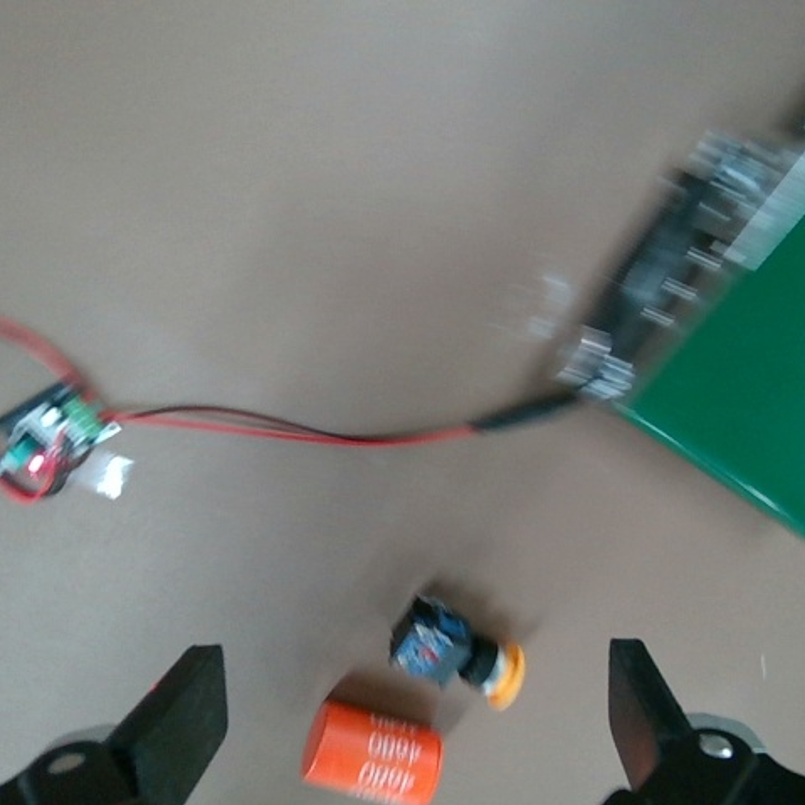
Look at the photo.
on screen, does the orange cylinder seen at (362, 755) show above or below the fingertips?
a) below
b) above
a) below
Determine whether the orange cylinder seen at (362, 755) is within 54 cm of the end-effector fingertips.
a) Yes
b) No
a) Yes
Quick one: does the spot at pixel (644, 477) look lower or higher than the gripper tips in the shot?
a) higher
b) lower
a) higher
